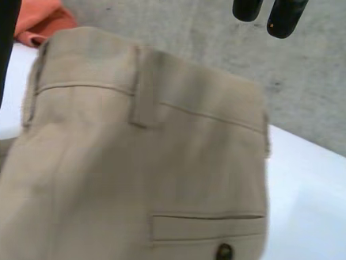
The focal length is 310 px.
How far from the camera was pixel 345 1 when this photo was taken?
0.518 metres

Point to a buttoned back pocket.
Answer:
(212, 235)

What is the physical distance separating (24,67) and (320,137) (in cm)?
55.0

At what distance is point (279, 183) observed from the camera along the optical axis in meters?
0.424

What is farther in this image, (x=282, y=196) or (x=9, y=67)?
(x=9, y=67)

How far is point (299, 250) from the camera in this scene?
1.049 feet

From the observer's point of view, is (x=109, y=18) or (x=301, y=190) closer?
(x=301, y=190)

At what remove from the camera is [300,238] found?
336 mm

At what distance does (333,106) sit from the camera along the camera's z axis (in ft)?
1.887

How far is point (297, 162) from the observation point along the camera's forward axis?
499mm

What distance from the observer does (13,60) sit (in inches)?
20.87

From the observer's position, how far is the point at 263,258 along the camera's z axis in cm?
29.5

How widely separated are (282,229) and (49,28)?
0.594 meters

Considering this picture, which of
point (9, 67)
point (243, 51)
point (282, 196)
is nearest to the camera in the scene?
point (282, 196)

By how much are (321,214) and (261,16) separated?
36.6cm

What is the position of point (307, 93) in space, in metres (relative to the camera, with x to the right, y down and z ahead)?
(0.247, -0.067, 0.588)

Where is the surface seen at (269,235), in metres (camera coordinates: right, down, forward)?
(0.095, 0.104, 0.325)

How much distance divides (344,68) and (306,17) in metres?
0.109
